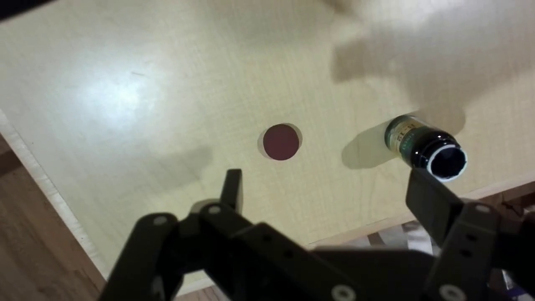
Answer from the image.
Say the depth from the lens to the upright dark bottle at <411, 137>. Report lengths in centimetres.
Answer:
It's about 30.1 cm away.
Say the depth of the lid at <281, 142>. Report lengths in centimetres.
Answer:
It's about 34.6 cm away.
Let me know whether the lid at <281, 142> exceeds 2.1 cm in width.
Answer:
yes
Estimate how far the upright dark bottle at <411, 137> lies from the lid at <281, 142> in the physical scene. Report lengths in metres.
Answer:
They're about 0.134 m apart.
